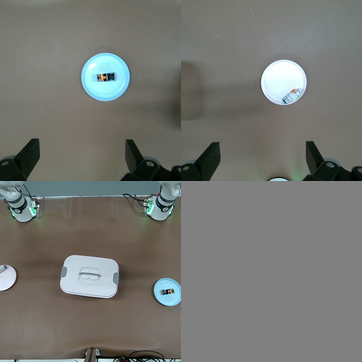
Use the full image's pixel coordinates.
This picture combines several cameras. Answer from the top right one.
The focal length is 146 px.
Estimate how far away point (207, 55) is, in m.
0.59
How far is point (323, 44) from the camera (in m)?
0.58
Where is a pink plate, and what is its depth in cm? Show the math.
Position in the image: (279, 77)
Edge pixels: (261, 82), (306, 82)
Size in pixels = 306 - 261 = 45 px
Real size ≈ 18.5 cm
Distance from the camera = focal length · real size / size in pixels = 146 · 18.5 / 45 = 60.0 cm
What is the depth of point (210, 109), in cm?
63.3
